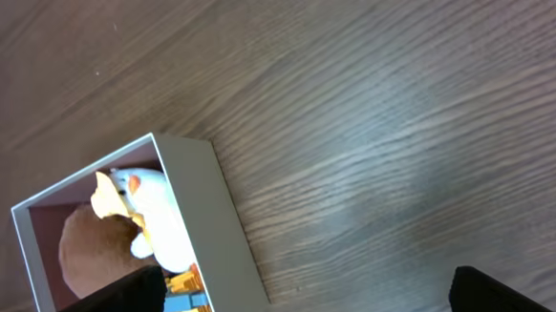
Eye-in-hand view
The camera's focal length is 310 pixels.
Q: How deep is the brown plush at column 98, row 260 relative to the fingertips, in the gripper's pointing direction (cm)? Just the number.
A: 16.4
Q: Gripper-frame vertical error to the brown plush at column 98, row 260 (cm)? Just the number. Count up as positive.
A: -13.5
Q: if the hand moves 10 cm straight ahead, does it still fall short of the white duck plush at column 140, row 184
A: Yep
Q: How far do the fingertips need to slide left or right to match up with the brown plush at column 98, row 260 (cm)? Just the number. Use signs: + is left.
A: 20.1
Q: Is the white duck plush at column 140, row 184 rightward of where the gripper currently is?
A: Nope
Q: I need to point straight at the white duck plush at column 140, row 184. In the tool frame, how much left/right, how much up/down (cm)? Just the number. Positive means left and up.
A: 16.2, -6.8
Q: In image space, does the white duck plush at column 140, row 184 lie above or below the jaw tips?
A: Above
